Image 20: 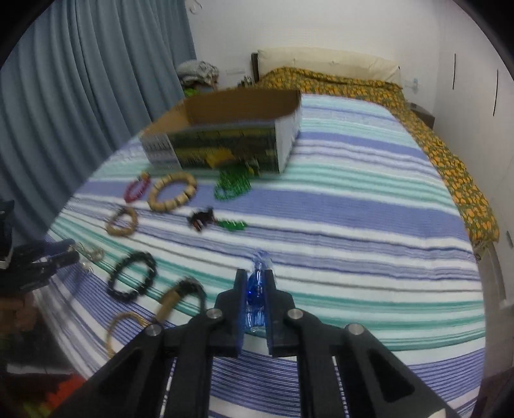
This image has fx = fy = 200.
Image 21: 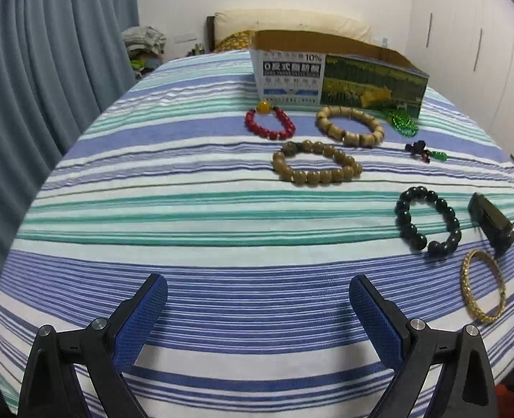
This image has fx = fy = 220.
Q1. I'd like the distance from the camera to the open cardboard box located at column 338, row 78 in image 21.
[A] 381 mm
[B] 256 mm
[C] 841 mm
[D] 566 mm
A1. [B]

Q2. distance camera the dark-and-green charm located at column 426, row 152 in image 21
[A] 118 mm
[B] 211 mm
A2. [B]

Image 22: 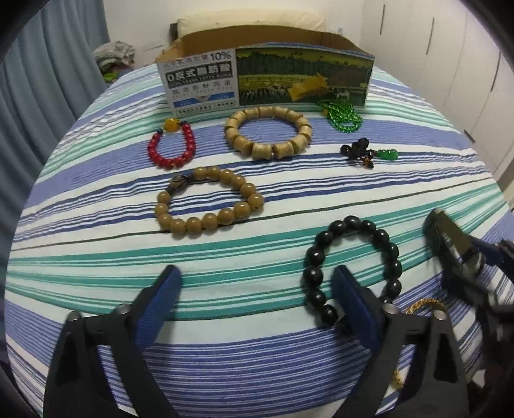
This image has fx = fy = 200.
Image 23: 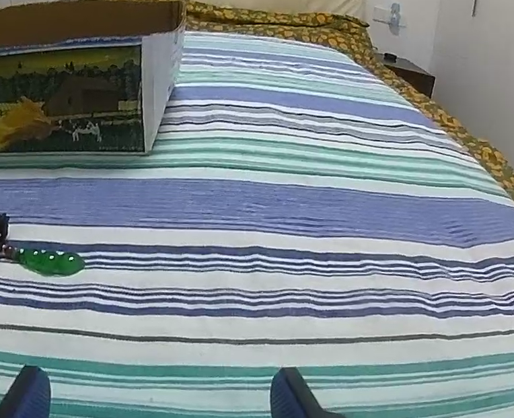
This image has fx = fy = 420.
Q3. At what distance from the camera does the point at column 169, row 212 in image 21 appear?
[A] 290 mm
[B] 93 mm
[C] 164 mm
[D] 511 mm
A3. [C]

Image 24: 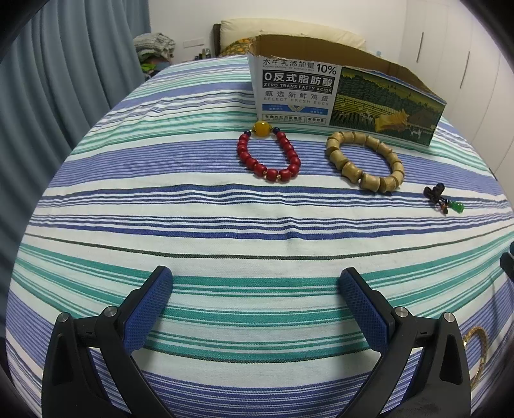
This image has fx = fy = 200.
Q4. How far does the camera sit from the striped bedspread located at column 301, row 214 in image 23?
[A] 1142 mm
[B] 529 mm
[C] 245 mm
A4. [C]

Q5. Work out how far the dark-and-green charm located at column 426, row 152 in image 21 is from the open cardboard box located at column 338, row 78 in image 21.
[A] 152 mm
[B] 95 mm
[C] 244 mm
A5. [A]

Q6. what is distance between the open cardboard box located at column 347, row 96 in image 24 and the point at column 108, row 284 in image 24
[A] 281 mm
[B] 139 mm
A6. [A]

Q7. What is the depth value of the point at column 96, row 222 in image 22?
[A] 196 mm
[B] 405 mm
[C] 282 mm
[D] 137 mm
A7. [D]

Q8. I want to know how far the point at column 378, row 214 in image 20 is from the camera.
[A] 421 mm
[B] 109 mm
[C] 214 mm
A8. [C]

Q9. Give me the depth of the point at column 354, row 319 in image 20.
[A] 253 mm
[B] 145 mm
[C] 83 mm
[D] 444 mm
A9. [B]

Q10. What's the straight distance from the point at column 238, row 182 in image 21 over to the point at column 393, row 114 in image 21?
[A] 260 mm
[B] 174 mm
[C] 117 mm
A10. [A]

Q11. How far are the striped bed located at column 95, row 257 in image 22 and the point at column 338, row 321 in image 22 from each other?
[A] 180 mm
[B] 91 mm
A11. [A]

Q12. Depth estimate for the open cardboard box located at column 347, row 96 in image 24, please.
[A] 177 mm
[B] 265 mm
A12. [A]

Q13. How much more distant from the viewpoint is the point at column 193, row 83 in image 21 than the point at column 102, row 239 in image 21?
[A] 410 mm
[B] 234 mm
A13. [B]

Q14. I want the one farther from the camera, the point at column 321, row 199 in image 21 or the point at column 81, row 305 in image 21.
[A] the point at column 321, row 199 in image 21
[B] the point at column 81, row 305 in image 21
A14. [A]

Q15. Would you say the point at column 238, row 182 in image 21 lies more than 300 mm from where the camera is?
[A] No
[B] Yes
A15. [A]

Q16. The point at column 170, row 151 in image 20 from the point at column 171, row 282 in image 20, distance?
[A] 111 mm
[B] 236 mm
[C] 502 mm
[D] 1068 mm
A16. [B]

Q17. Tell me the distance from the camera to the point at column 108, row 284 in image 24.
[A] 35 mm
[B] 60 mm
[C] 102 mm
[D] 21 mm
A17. [C]

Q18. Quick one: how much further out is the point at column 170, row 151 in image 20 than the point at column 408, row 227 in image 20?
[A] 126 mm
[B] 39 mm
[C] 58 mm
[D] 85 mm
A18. [A]

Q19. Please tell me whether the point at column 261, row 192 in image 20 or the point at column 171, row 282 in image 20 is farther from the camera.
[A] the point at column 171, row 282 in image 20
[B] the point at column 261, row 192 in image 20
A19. [B]

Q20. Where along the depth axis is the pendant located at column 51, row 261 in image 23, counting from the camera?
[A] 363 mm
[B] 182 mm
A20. [B]

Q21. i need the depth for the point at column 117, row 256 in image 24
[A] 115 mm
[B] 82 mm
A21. [A]

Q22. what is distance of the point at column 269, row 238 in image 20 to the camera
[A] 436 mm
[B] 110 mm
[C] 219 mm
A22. [C]

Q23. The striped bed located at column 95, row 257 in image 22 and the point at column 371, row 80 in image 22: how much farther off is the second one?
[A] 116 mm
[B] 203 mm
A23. [B]

